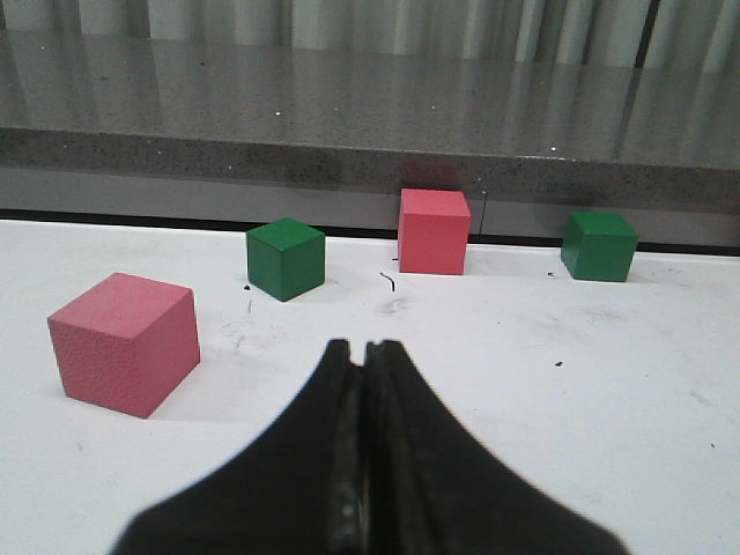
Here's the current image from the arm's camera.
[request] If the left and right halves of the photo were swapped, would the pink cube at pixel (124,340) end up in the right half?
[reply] yes
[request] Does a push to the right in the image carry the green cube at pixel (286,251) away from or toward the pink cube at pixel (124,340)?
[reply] away from
